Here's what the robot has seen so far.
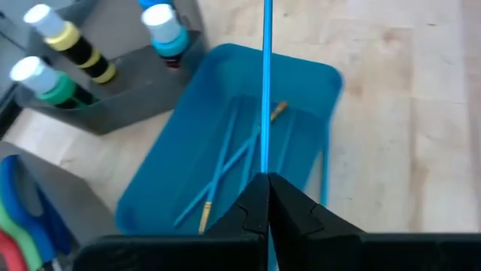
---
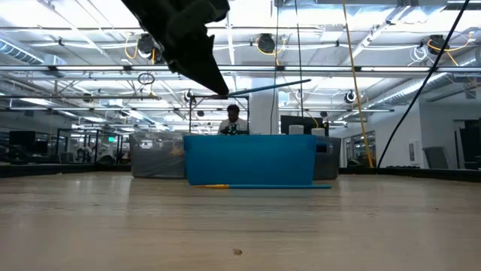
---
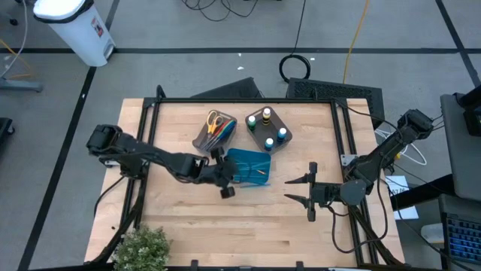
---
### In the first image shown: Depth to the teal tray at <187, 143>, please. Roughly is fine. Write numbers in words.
two hundred forty-four millimetres

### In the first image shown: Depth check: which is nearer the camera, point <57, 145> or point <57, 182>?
point <57, 182>

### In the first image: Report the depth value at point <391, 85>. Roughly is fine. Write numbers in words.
two hundred fifty-six millimetres

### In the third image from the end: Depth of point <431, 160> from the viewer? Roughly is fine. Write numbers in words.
two hundred nineteen millimetres

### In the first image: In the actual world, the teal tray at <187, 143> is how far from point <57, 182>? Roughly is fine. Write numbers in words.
one hundred twenty-one millimetres

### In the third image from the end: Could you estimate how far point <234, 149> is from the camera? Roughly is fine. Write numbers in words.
two hundred fifty-eight millimetres

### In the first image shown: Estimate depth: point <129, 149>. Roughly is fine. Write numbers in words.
two hundred eighty-five millimetres

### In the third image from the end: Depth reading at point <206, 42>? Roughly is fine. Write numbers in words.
two hundred thirty-nine millimetres

